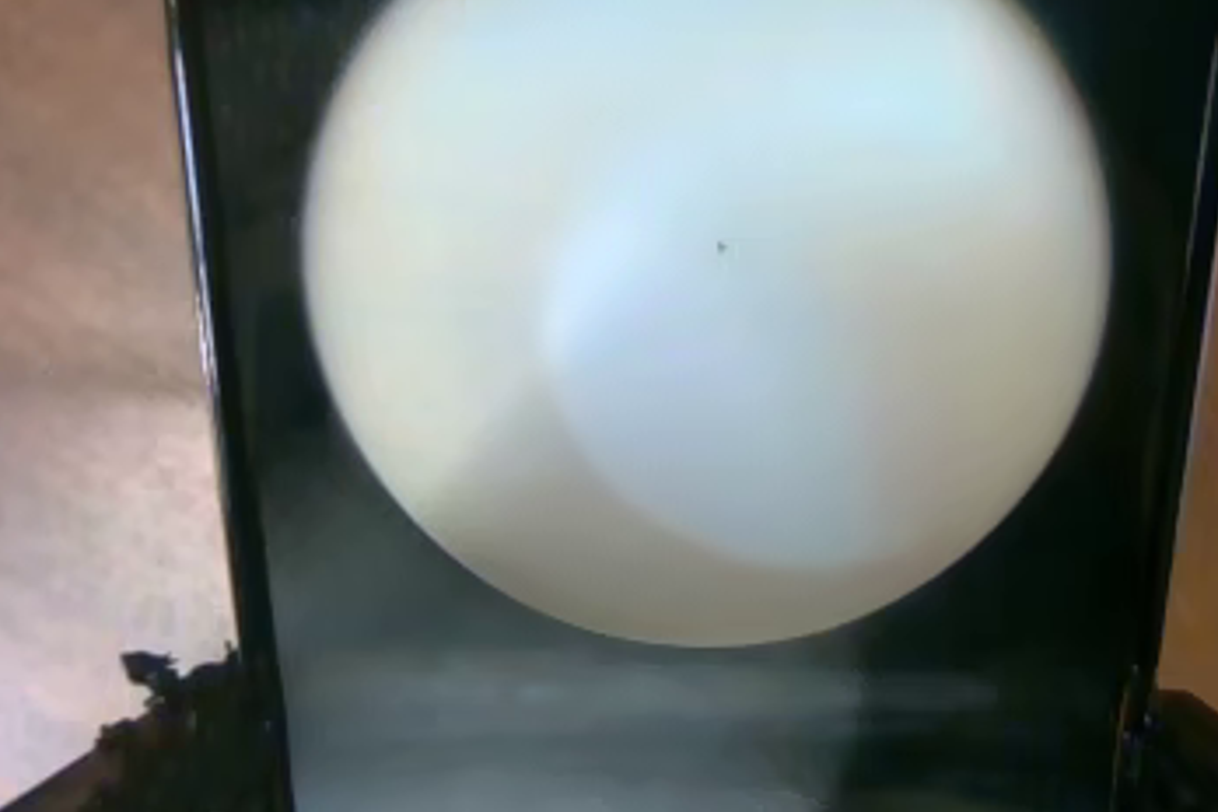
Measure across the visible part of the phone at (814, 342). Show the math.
Actual size: about 7.0 cm
Edges: (204, 342), (1198, 342)
Size in pixels = 1198 - 204 = 994 px
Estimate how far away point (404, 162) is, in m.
0.074
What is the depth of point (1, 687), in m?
0.273
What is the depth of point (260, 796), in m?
0.091
